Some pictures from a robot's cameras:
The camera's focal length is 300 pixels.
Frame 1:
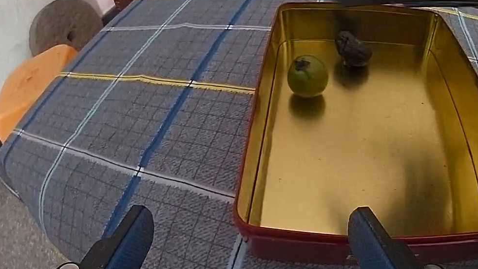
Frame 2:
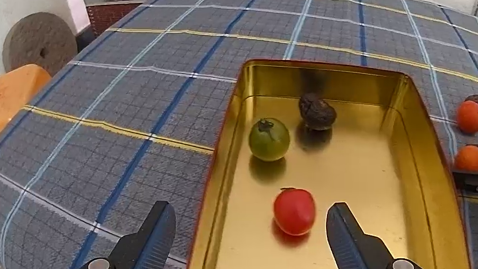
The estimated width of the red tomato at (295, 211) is 29 millimetres.
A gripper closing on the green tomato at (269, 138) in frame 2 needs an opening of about 35 millimetres.
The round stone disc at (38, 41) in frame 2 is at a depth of 1223 millimetres.
